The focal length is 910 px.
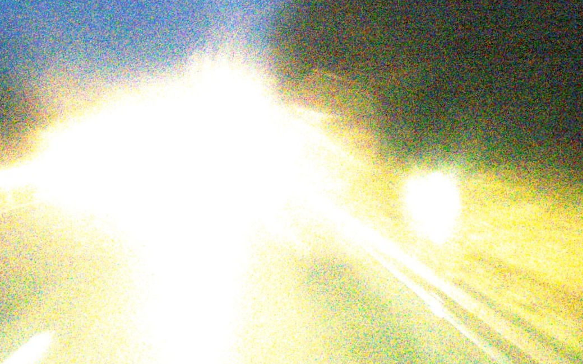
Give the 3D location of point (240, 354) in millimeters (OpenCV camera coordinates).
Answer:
(-375, 1195, 6632)

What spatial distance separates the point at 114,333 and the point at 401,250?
662 centimetres

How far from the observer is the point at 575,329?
277 inches

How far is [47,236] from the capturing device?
14180 mm

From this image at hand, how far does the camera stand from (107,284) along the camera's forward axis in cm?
955

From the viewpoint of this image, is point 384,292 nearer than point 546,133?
Yes

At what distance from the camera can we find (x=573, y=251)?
390 inches

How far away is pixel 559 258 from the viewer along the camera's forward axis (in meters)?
9.91

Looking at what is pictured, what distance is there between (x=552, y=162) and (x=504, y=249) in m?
4.22

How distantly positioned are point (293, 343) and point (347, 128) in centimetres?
4394

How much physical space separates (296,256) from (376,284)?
8.95ft

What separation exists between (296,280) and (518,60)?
13.3 meters

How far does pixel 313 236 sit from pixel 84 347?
862cm

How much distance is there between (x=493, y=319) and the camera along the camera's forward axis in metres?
8.15

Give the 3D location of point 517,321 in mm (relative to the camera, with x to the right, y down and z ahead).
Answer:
(1899, 1115, 7741)

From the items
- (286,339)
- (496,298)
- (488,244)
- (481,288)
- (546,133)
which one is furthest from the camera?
(546,133)

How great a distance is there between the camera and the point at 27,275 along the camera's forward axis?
10047 mm

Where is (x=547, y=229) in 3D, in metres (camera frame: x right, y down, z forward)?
(3.16, 0.55, 11.31)

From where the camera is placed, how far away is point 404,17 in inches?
1295

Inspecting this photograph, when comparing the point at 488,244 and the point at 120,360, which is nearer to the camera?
the point at 120,360

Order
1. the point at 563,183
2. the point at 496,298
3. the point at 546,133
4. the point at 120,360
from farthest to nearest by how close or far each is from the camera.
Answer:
the point at 546,133 → the point at 563,183 → the point at 496,298 → the point at 120,360

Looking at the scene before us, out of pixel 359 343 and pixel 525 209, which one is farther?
pixel 525 209

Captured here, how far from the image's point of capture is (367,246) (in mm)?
13620
